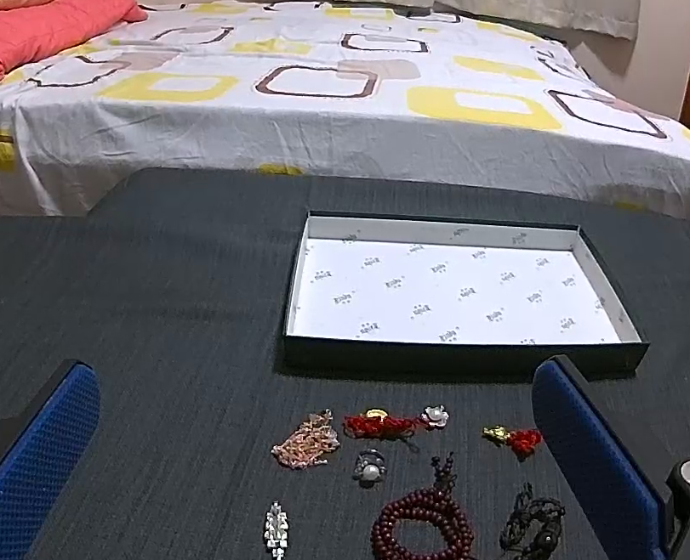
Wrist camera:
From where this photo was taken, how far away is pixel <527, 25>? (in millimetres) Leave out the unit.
1841
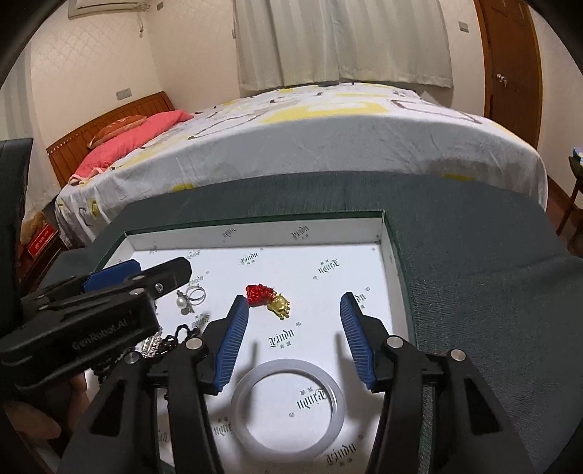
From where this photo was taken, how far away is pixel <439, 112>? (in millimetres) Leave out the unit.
353
